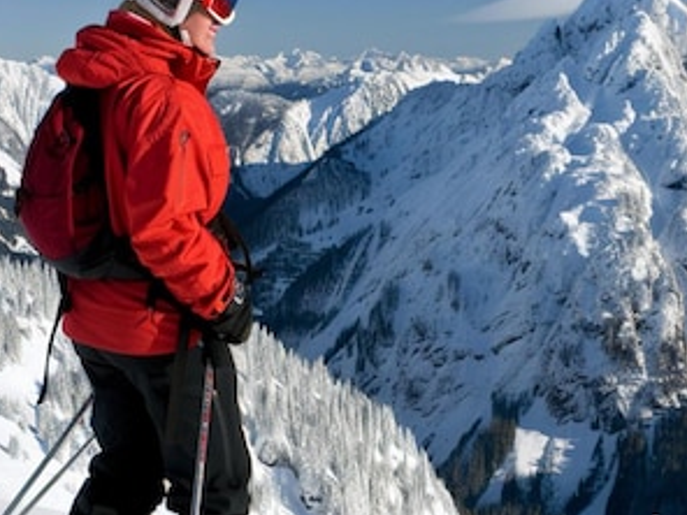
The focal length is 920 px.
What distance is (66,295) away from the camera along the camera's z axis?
515 cm

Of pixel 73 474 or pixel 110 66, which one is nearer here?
pixel 110 66

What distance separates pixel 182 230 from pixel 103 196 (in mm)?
475

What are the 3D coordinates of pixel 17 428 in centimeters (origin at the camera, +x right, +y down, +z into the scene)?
(-2272, 1192, 6468)

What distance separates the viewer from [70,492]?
165 ft

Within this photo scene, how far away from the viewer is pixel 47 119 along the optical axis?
4787 mm

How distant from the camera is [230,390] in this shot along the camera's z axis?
508 cm

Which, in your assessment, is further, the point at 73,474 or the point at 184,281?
the point at 73,474

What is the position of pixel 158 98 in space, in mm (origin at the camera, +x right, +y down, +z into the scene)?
(-884, -761, 4493)

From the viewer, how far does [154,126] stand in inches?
175

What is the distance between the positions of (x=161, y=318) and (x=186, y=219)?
1.96 ft

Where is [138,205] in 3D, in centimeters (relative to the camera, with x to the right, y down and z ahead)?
(-97, -24, 441)

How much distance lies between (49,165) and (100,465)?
1746mm

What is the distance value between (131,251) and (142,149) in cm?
55

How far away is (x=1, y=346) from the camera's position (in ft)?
256

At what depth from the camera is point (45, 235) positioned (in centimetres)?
468

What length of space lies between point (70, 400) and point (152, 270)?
238 feet

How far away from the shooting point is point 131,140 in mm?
4435

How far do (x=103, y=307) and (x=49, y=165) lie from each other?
77cm

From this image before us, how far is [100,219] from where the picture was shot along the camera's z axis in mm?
4646
